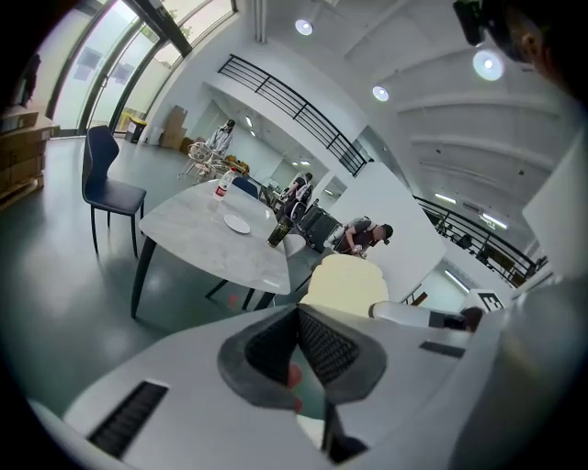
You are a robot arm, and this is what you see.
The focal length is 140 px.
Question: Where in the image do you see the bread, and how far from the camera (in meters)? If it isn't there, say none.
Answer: none

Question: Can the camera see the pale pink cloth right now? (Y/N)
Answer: N

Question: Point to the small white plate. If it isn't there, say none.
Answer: (238, 224)

